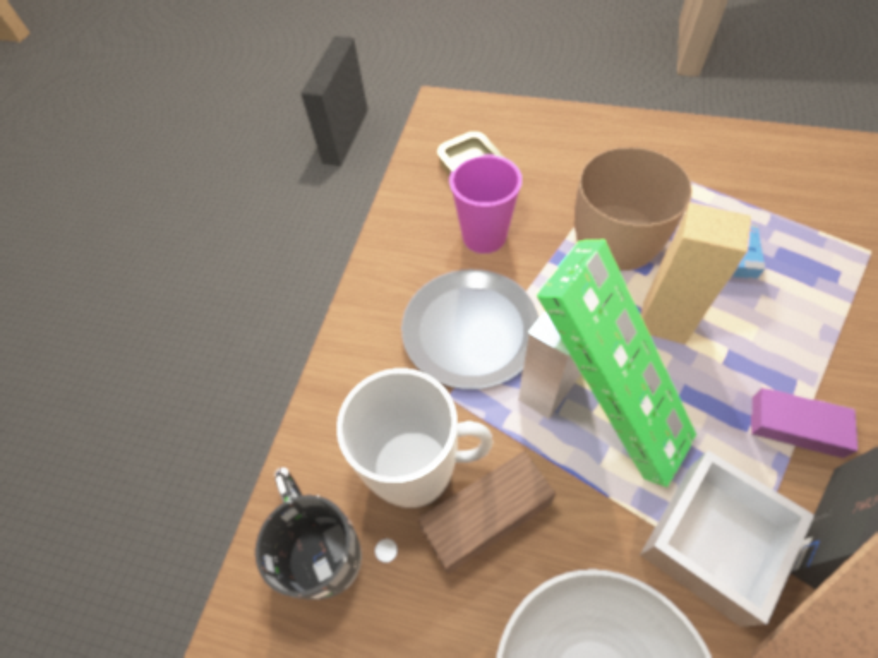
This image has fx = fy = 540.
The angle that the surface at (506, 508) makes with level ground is 0 degrees.
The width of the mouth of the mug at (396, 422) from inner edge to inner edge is 0.084 m.
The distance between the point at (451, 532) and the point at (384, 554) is 0.071 m.
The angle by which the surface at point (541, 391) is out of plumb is 0 degrees.
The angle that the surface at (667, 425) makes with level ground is 53 degrees.
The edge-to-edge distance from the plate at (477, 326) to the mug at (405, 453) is 0.047 m.
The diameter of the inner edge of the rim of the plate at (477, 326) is 0.143 m.
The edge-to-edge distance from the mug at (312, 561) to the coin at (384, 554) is 0.012 m.
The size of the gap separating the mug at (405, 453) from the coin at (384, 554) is 0.029 m.
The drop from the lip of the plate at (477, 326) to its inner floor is 0.008 m.
